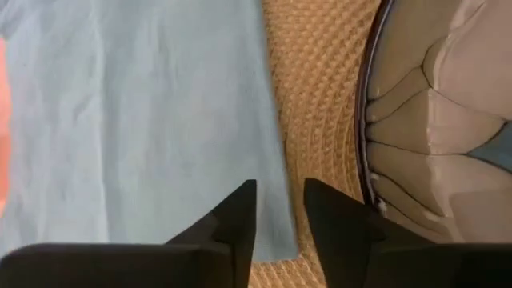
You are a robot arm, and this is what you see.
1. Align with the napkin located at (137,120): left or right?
left
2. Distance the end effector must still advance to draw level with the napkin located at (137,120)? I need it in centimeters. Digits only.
6.5
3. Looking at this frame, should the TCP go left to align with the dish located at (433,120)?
no
